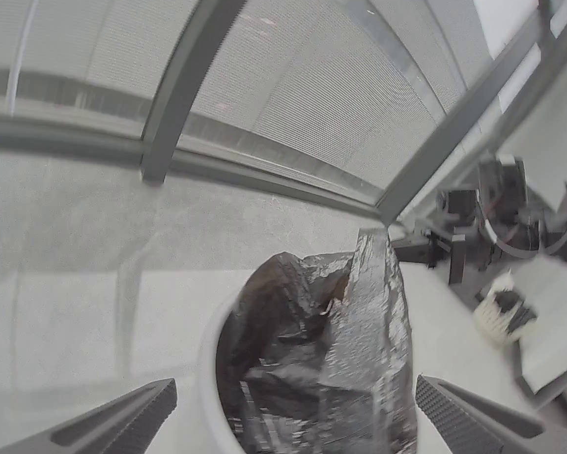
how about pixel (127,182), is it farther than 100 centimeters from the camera no
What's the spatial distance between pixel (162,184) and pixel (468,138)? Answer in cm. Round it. approximately 186 centimeters
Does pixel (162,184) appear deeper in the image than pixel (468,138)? no
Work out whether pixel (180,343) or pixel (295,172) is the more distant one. pixel (295,172)
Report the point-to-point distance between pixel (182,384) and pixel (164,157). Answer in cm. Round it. approximately 57 centimeters
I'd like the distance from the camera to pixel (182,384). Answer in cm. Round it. approximately 33 centimeters
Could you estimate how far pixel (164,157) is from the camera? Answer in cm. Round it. approximately 67 centimeters
